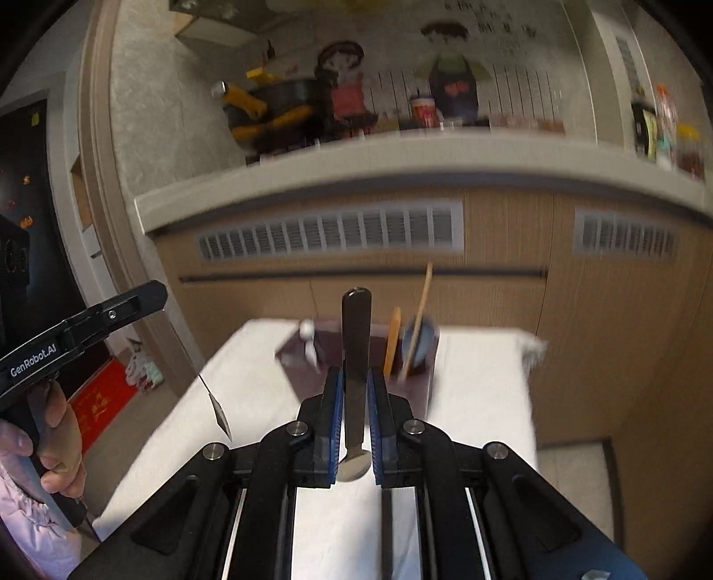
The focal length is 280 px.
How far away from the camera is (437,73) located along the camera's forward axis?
0.652 m

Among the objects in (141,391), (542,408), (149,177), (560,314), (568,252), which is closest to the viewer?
(568,252)

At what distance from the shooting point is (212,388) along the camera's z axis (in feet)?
1.407

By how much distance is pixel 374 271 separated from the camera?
19.30 inches

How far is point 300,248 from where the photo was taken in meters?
0.504

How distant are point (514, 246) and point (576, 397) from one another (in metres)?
0.435

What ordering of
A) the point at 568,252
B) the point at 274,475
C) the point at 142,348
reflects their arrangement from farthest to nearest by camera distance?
1. the point at 142,348
2. the point at 568,252
3. the point at 274,475

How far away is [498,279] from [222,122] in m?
1.086

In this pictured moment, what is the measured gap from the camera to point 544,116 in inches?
23.69

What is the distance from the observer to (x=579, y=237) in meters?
0.327

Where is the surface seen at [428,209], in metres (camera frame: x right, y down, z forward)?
(0.115, -0.145, 0.398)

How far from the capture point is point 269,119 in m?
0.536

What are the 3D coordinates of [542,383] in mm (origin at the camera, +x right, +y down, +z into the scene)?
(414, 178, 483)

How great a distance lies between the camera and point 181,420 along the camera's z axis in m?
0.366

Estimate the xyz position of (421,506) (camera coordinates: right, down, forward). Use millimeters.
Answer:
(17, 51, 54)

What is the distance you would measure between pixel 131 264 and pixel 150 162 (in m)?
0.316

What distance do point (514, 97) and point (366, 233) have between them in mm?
787

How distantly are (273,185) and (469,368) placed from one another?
1.443 feet

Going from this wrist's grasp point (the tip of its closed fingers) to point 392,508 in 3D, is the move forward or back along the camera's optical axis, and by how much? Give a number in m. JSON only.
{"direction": "forward", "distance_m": 0.099}

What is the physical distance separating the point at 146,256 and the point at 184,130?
450 millimetres

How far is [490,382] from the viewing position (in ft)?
1.170

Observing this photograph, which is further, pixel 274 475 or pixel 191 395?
pixel 191 395

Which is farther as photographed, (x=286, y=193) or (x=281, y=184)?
(x=286, y=193)

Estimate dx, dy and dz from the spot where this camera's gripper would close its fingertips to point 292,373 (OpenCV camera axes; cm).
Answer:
(-7.8, 5.1, 19.6)

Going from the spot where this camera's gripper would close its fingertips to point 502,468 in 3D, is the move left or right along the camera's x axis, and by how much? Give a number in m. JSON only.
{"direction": "right", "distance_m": 0.039}

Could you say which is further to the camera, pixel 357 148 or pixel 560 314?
pixel 560 314

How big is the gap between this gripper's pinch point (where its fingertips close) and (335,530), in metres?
0.220
